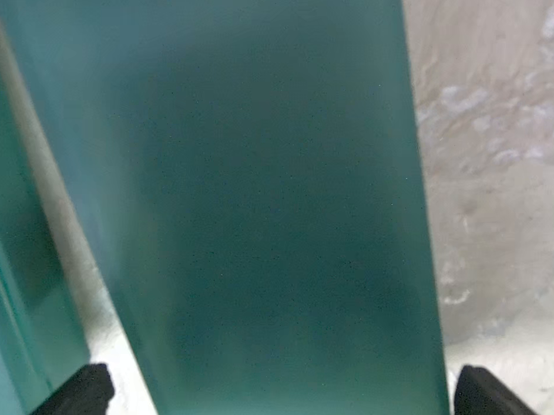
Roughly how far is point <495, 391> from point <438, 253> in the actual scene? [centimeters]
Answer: Approx. 3.4 centimeters.
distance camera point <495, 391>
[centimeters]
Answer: Approx. 8.6 centimeters.
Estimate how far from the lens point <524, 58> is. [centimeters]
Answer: Approx. 8.9 centimeters.
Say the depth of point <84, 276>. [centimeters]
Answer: Approx. 12.1 centimeters.
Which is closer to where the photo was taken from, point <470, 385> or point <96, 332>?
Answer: Point <470, 385>.
